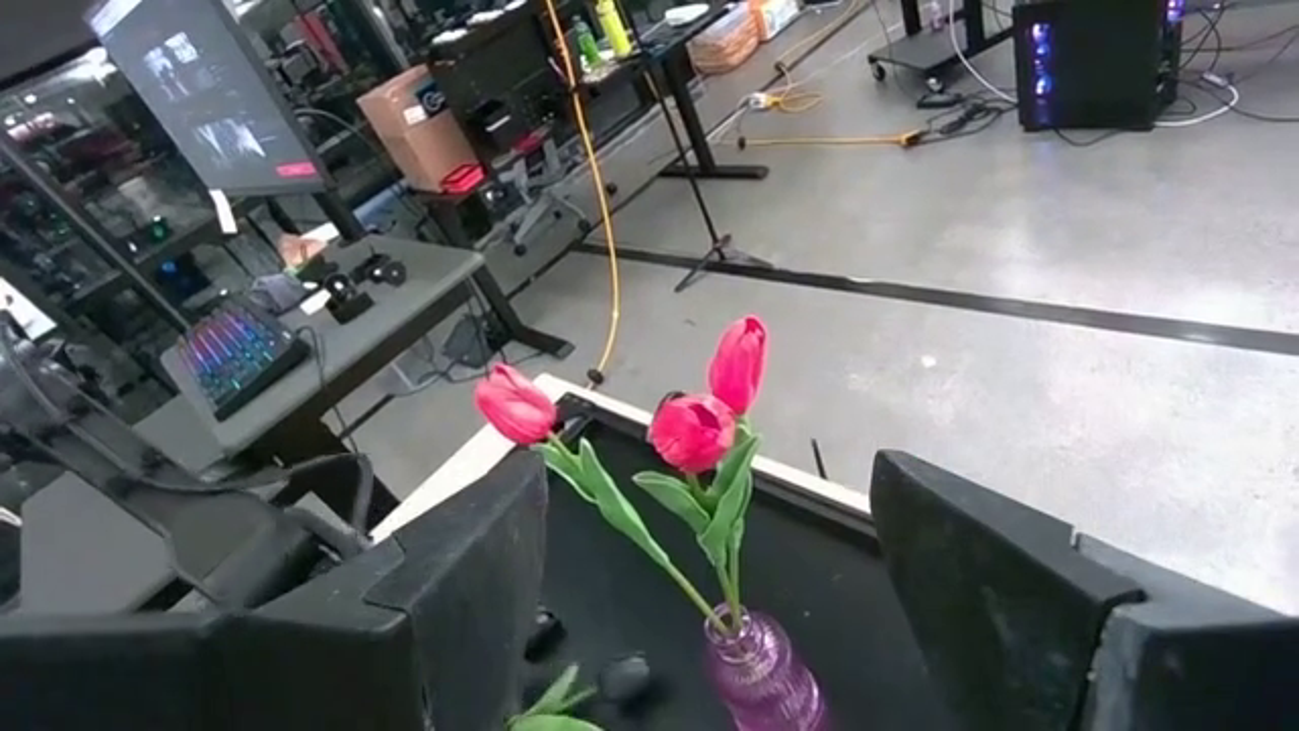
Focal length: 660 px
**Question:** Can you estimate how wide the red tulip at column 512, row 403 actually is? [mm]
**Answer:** Measured across, the red tulip at column 512, row 403 comes to 32 mm.

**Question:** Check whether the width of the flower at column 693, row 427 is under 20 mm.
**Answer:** no

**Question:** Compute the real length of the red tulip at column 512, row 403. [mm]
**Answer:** The estimated length of the red tulip at column 512, row 403 is 47 mm.

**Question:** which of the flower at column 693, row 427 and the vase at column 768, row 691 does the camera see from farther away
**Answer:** Looking at the flower at column 693, row 427 and the vase at column 768, row 691, the one further back is the vase.

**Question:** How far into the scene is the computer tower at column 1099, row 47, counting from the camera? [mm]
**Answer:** The computer tower at column 1099, row 47 is at a depth of 2338 mm.

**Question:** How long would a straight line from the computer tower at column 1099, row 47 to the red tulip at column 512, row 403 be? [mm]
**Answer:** Taking depth into account, the computer tower at column 1099, row 47 and the red tulip at column 512, row 403 are 2817 mm apart.

